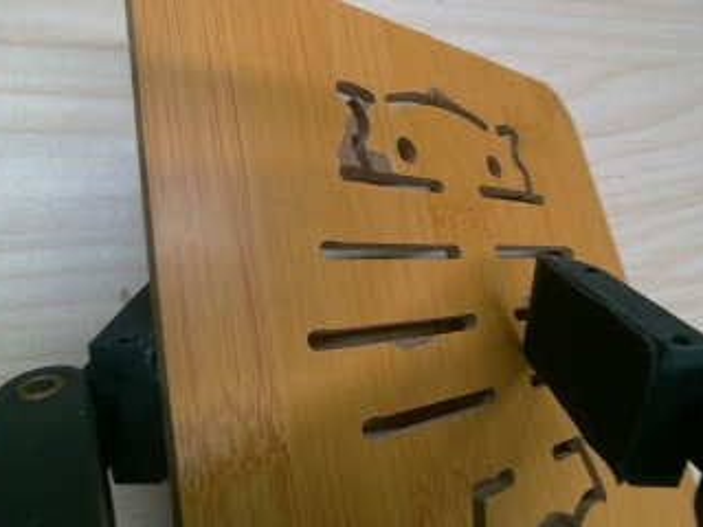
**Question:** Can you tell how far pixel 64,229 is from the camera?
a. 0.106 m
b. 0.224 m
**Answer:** a.

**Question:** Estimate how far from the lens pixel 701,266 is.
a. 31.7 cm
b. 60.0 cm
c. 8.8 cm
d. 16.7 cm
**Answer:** d.

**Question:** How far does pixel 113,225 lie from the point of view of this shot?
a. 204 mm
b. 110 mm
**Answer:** b.

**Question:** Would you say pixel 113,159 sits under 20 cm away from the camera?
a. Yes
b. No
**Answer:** a.

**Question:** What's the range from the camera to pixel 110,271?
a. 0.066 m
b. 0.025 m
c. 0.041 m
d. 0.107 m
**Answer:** d.

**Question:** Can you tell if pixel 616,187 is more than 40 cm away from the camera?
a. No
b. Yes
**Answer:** a.

